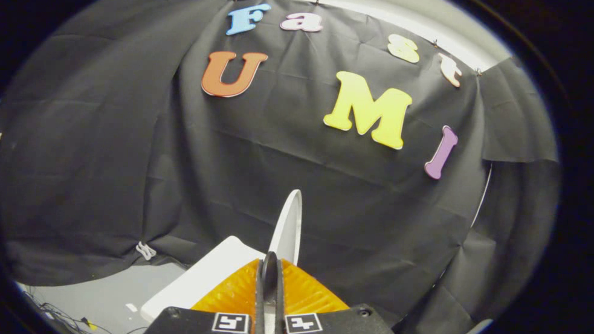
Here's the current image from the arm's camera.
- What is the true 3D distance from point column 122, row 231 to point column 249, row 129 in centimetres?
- It comes to 102.1 centimeters.
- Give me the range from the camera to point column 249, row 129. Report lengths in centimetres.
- About 95.5 centimeters from the camera.
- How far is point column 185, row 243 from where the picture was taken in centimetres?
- Close to 100.1 centimeters.
